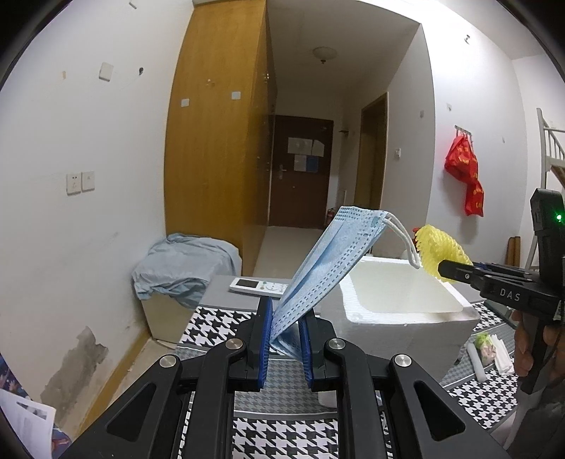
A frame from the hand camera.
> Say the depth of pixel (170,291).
around 98.1 cm
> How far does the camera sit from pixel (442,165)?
around 115.3 cm
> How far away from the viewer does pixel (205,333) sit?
around 35.6 cm
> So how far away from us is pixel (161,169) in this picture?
around 124.4 cm
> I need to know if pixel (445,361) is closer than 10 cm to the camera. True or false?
false
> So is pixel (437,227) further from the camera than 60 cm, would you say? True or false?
true
